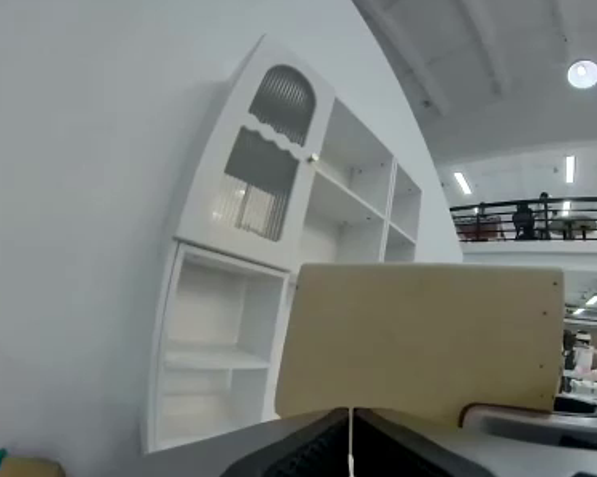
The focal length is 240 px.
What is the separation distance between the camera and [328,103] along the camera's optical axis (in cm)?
78.6

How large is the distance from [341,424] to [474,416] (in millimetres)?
82

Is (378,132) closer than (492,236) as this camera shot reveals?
Yes

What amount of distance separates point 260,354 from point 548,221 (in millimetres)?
5376

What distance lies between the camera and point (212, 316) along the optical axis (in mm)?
730

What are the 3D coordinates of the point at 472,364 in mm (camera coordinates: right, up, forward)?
(101, -71, 104)

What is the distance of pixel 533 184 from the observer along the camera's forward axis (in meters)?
3.868

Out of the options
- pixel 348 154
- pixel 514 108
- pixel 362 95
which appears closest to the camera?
pixel 348 154

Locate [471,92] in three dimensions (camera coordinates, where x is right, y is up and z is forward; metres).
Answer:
(3.266, 3.188, 3.920)

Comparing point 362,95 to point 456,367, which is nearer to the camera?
point 456,367

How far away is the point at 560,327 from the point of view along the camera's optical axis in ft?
0.261

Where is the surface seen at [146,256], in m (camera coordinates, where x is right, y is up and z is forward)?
(-0.415, -0.036, 0.633)

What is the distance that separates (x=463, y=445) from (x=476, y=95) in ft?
19.742

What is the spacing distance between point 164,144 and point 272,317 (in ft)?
1.944

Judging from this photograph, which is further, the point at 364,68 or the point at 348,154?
the point at 364,68

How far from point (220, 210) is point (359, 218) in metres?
0.614

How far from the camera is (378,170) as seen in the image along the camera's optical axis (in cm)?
107.6

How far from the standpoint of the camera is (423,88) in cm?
430.6

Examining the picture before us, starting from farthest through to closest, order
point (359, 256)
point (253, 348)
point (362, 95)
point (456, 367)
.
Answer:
point (362, 95), point (359, 256), point (253, 348), point (456, 367)

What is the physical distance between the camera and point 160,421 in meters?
0.407

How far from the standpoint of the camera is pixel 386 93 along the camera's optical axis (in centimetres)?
155.7

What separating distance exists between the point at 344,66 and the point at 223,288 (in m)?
1.369

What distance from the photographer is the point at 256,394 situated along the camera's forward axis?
0.580 metres
